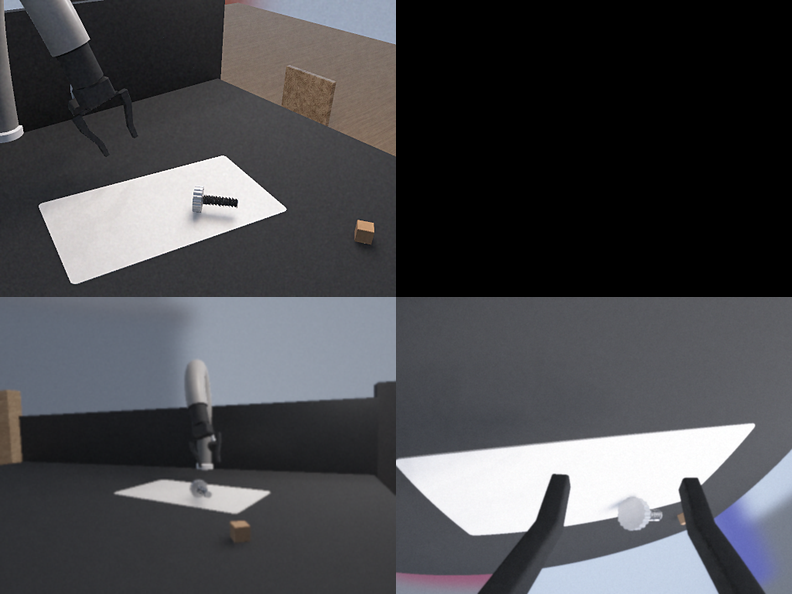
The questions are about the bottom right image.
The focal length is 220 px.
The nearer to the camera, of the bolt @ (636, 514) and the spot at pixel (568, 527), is the bolt @ (636, 514).
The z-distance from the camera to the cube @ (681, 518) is 50.7 cm.
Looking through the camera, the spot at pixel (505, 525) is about 29.7 cm away.
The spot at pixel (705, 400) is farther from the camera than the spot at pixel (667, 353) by 4.8 cm.
